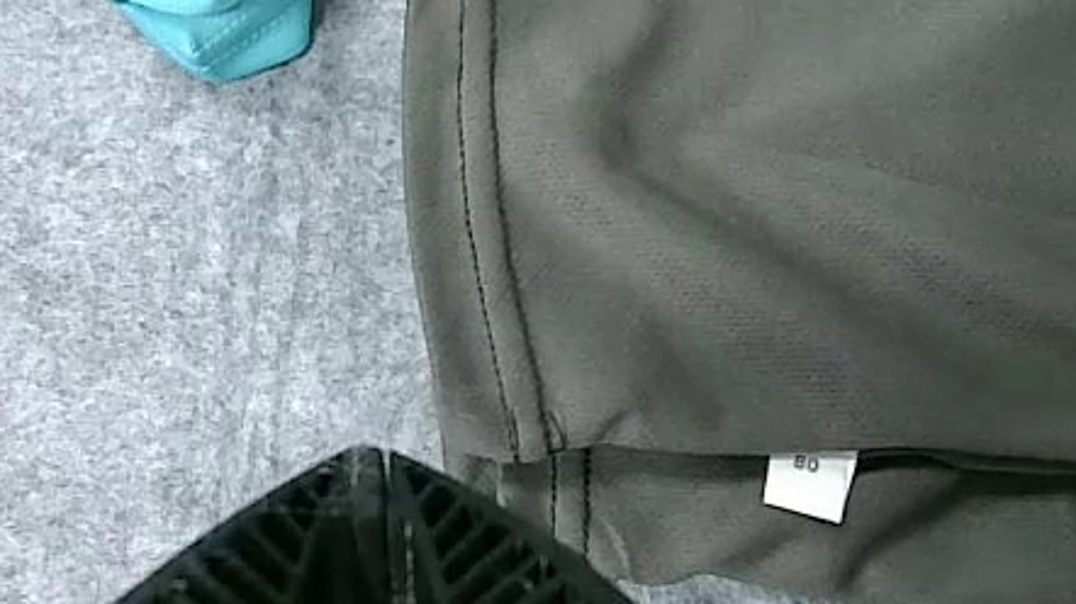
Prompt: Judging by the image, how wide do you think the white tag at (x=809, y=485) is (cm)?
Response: 1.5 cm

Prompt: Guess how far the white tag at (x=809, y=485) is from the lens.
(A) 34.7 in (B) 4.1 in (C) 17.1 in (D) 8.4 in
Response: (D)

